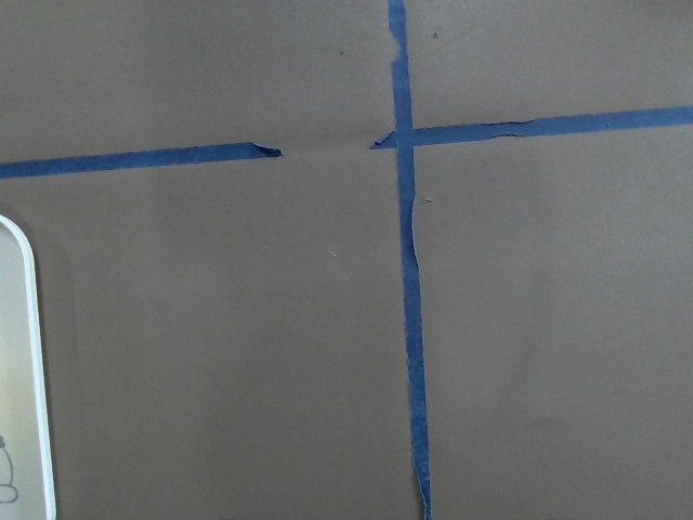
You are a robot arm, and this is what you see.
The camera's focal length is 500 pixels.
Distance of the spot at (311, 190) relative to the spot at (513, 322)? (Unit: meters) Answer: 0.143
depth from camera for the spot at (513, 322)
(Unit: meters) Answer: 0.293
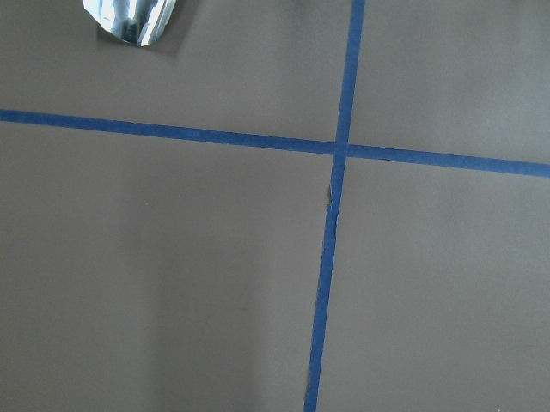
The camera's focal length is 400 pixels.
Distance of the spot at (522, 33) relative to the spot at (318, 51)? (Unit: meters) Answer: 0.160
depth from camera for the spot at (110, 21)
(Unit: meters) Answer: 0.313
